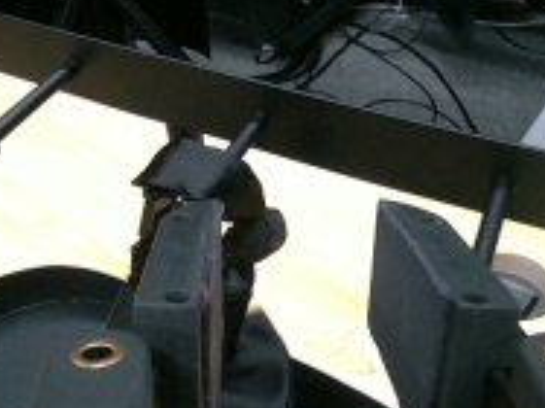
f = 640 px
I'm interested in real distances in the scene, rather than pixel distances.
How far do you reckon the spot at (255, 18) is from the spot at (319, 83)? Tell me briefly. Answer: Close to 23.3 centimeters.
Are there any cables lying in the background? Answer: Yes, dark cables.
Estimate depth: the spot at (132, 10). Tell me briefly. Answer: 150.3 centimeters.
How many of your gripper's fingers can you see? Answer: Two gripper fingers are visible.
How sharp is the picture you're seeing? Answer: It is somewhat soft and grainy, with little fine detail.
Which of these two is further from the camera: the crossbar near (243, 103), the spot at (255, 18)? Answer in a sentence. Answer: That's the spot at (255, 18).
